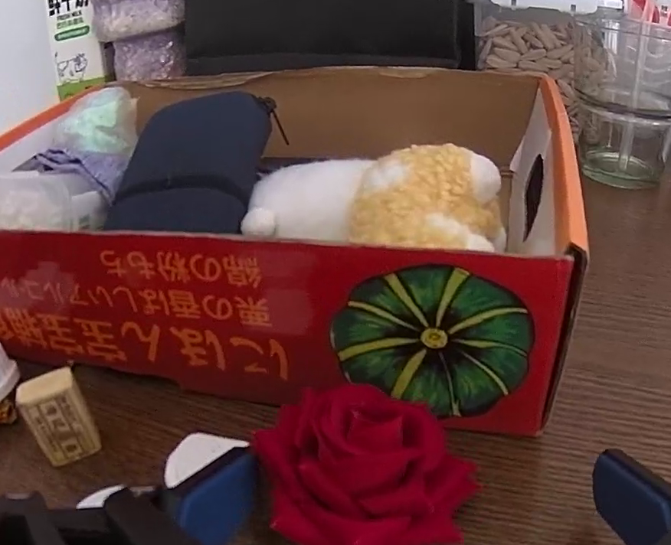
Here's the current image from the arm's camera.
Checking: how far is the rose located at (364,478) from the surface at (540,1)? 36.9 centimetres.
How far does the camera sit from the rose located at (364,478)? 12.2 centimetres.
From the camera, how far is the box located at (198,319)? 18.5 centimetres.
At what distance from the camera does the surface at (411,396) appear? 17.7 centimetres.
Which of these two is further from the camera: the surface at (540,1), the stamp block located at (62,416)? The surface at (540,1).
